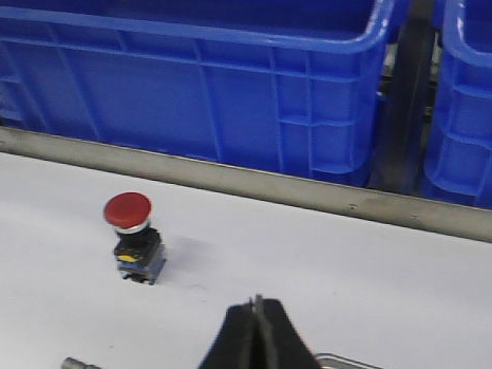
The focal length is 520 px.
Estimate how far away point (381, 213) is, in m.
0.493
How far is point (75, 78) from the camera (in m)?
0.502
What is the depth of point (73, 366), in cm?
38.4
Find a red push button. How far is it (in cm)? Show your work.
Location: (128, 210)
Opposite edges: (103, 210), (150, 210)
Apparent size = 150 − 103 = 47 px
True size ≈ 3.7 cm
Distance from the camera = focal length × true size ÷ apparent size = 520 × 3.7 ÷ 47 = 40.9 cm
